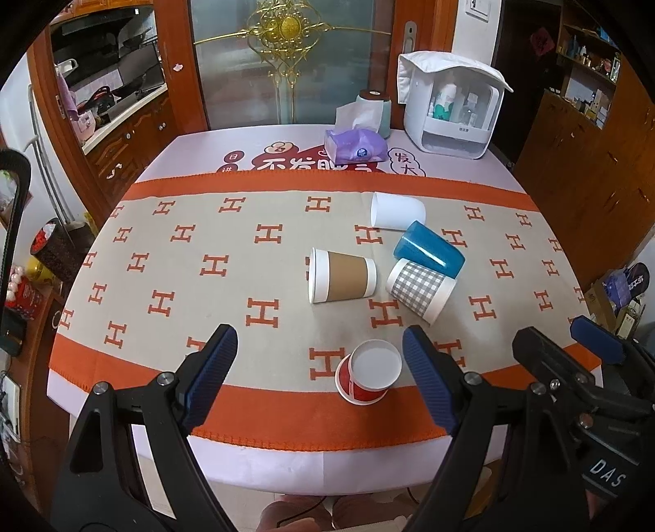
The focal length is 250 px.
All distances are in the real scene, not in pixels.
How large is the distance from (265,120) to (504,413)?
93.3 cm

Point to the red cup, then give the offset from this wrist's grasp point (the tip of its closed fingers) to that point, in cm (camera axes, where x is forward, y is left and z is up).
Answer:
(367,379), offset (9.7, -4.6, -8.6)

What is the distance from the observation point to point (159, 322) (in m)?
0.33

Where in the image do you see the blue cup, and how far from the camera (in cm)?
[429,252], 35.6 cm

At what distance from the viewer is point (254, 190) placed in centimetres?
51.9

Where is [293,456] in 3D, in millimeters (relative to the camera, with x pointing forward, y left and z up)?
(232, 34, -238)

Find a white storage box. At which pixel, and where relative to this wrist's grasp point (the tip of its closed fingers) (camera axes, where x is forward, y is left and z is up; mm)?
[453,111], offset (428, -377, 455)

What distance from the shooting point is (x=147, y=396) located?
2.46 inches

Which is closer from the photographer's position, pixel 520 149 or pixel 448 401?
pixel 448 401

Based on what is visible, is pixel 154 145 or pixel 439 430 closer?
pixel 439 430

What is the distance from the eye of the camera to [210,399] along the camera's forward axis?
0.269ft

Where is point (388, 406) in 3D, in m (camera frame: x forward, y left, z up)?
(0.272, -0.085, -0.189)

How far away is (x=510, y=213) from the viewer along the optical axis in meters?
0.51

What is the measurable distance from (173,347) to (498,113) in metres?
0.96

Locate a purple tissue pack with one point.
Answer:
[355,149]

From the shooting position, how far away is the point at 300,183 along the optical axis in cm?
53.4

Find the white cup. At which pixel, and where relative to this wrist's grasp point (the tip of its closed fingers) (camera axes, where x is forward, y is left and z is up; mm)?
(397, 210), offset (287, -131, 117)

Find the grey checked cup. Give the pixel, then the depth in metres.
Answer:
[419,291], 0.313 metres

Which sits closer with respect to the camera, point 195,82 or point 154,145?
point 195,82

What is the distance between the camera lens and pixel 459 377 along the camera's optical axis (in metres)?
0.07

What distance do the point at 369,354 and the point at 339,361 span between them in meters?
0.08

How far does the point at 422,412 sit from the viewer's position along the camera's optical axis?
264 mm

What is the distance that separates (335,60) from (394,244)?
0.63 metres
